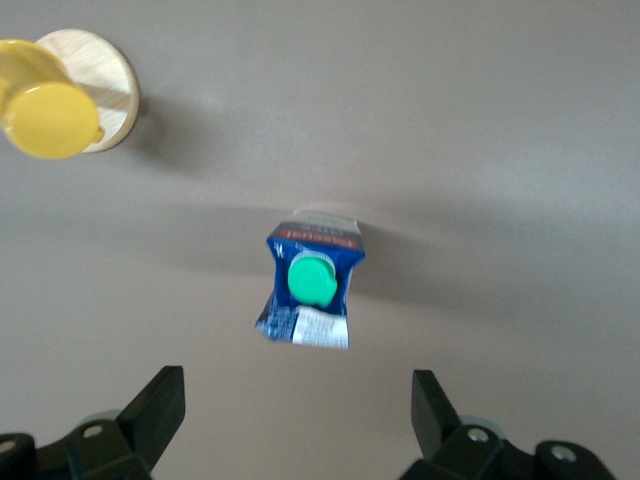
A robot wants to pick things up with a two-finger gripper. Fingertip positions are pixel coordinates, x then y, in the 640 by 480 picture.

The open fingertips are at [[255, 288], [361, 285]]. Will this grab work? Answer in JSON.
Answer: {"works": true}

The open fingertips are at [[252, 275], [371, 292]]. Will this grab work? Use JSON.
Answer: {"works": true}

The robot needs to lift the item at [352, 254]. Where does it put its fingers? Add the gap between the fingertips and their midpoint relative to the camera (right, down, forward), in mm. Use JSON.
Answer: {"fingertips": [[260, 279], [362, 291]], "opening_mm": 77, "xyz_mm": [-9, 31, 291]}

